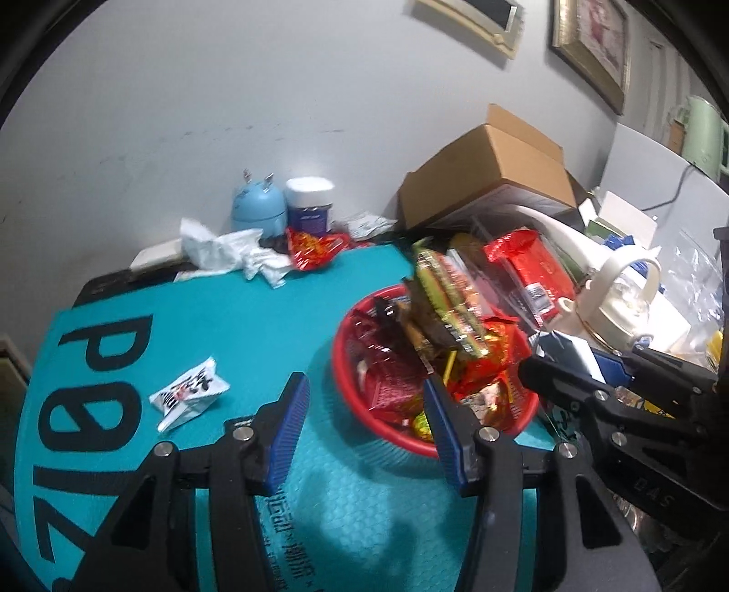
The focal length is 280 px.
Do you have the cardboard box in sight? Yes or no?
Yes
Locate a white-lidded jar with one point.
(310, 201)
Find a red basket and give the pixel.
(387, 437)
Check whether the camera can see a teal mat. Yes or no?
Yes
